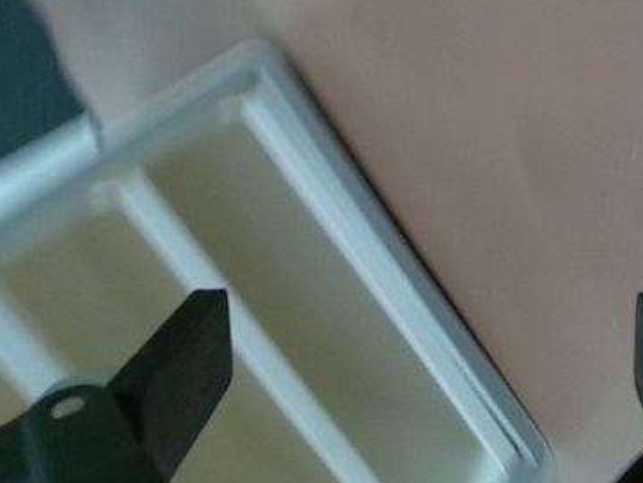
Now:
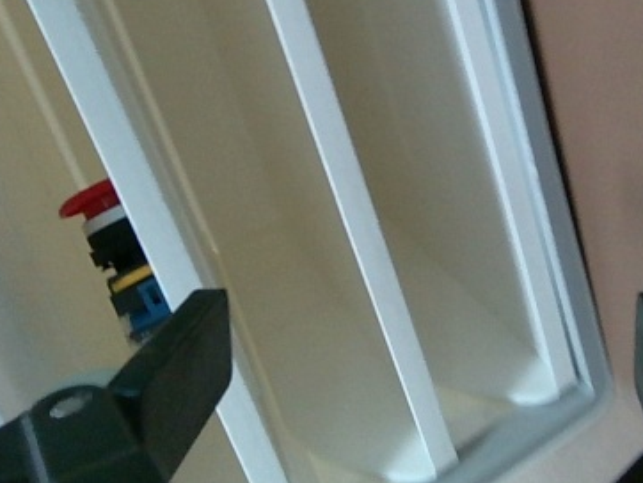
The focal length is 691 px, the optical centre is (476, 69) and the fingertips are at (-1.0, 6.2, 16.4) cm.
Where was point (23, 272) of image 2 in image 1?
out of view
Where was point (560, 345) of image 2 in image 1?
[494, 432]
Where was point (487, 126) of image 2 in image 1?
[368, 274]
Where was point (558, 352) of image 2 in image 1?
[495, 438]
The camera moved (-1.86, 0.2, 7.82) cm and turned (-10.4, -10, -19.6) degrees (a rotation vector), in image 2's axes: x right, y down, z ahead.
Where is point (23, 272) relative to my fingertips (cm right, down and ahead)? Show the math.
Match in image 1: out of view, so can't triangulate
Depth by eye: about 28.7 cm
Right of the camera: about -19.0 cm
Down from the camera: about 8.5 cm
From the fingertips = (right, down, depth) - fingertips = (-19.0, 8.5, 28.7) - (-1.0, 6.2, 16.4) = (-18.0, 2.3, 12.3) cm
Would closing now pinch that exact spot? no
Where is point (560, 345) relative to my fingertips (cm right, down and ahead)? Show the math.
Match in image 1: (494, 432)
Lens distortion: small
Without the rotation = (494, 432) rotated by (10.4, 10, 19.6) degrees = (513, 294)
Shift in y = 294 - 345 = -51 px
Pixels from centre = 294 - 69 = 225 px
Depth = (focal length * move down - pixels from centre * move ahead) / shift = (691 * 0.2 - 225 * 7.82) / (-51) = (138.2 - 1759.5) / (-51) = -1621.3 / (-51) = 31.8 cm
Right of the camera = (x - centre x) * depth / focal length = (560 - 476) * 31.8 / 691 = 3.9 cm
Down from the camera = (y - centre y) * depth / focal length = (345 - 69) * 31.8 / 691 = 12.7 cm
From the fingertips = (right, down, depth) - fingertips = (3.9, 12.7, 31.8) - (-1.0, 6.2, 16.4) = (4.9, 6.5, 15.4) cm
Would closing now pinch that exact spot? no
